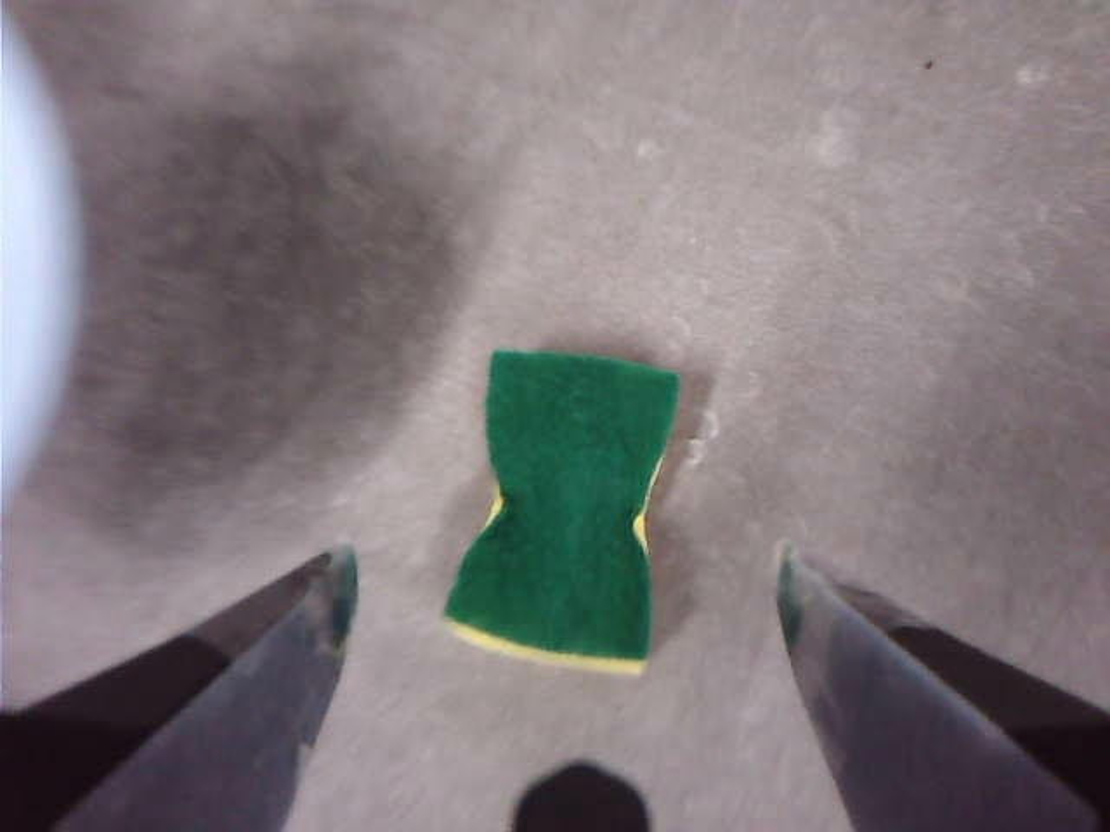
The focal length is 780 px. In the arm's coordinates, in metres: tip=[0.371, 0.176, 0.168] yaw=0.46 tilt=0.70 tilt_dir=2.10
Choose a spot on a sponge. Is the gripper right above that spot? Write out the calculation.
Sponge: at (552, 585)
Going straight down, the gripper lands at: (586, 618)
Offset right in the picture ≈ -0.011 m
Offset up in the picture ≈ 0.011 m
Picture right, in the arm's axes = (cos(yaw), sin(yaw)) = (cos(0.46), sin(0.46)) = (0.896, 0.444)
Picture up, in the arm's axes = (-sin(yaw), cos(yaw)) = (-0.444, 0.896)
Move = offset right * picture right + offset up * picture up = -0.011 * (0.896, 0.444) + 0.011 * (-0.444, 0.896) = (-0.015, 0.005) m
Target = tip + move = (0.371, 0.176) + (-0.015, 0.005) = (0.356, 0.181) m
Distance to move = sqrt((-0.015)^2 + 0.005^2) = 0.016 m
Lined up (within 0.02 m)? 0.016 < 0.02, so yes
